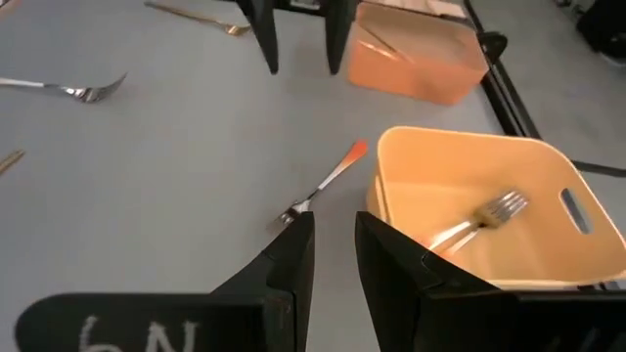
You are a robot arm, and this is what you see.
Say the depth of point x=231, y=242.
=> 28.7cm
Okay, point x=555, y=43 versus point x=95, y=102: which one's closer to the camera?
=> Point x=95, y=102
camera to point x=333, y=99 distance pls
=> 43.3cm
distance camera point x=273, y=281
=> 6.2cm
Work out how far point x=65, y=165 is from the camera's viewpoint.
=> 30.4cm
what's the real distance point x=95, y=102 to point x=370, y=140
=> 32.5cm
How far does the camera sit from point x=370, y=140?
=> 39.6cm
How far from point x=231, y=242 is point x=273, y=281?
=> 23.8cm
